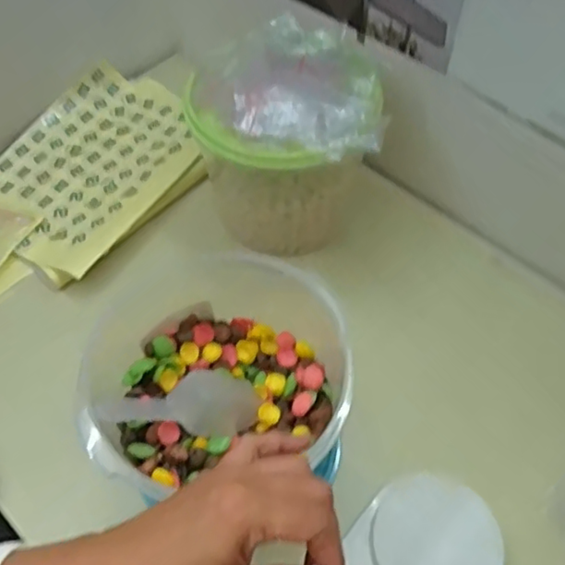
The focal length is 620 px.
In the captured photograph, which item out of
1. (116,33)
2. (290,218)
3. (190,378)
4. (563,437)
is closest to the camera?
(190,378)

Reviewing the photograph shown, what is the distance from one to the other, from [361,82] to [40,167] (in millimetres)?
474

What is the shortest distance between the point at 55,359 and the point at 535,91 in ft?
1.945

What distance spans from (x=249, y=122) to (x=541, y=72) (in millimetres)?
281

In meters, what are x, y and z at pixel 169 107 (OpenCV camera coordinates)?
(-0.166, -0.257, 0.912)

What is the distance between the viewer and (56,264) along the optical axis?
0.753 metres

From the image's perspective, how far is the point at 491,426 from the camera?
63.8 centimetres

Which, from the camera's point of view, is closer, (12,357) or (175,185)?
(12,357)

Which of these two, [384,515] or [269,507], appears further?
[384,515]

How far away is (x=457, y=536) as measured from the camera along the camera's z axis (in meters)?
0.557

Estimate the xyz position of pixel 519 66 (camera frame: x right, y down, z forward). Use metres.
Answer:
(0.228, -0.208, 0.595)

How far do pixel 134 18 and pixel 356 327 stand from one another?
1.878ft

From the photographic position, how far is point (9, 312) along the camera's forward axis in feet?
2.441

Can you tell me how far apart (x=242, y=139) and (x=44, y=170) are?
37.3 cm

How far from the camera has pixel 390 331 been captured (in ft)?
2.276

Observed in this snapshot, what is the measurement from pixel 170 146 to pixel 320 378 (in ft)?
1.479

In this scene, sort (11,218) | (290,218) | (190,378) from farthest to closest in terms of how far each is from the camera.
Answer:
(11,218) > (290,218) > (190,378)

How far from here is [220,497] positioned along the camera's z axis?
302 mm

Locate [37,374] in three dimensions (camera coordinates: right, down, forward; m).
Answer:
(-0.283, 0.106, 0.722)

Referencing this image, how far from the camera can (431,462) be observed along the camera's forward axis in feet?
2.054

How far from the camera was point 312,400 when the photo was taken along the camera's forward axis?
1.769 ft

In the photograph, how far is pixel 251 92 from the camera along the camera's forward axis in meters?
0.632
